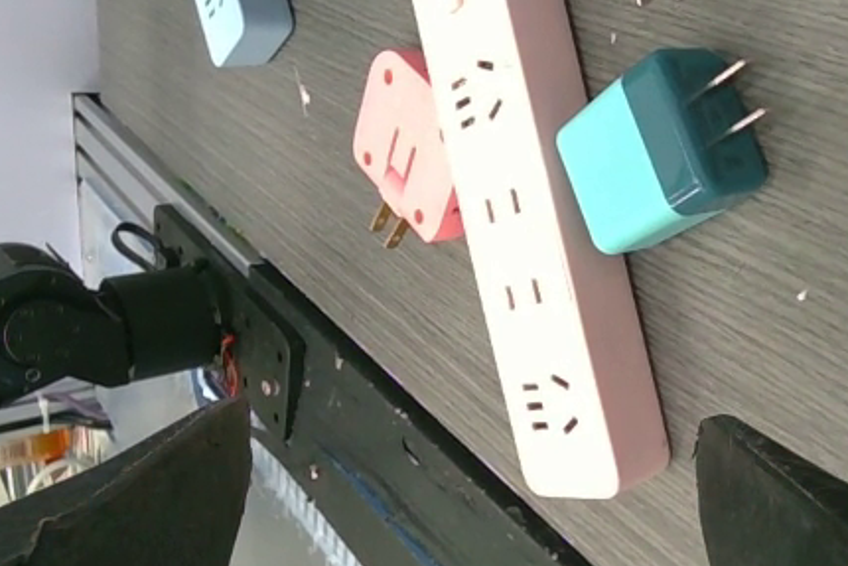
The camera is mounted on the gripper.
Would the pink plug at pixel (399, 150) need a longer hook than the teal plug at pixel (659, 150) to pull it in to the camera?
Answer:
yes
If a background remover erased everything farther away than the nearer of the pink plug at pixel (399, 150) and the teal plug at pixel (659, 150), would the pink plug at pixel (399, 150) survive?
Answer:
no
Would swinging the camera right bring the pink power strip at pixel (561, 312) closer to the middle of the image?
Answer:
yes
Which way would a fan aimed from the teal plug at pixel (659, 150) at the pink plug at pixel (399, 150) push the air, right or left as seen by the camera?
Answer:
left
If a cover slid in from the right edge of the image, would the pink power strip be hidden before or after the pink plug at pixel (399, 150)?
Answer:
before
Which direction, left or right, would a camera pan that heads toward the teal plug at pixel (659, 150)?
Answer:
right
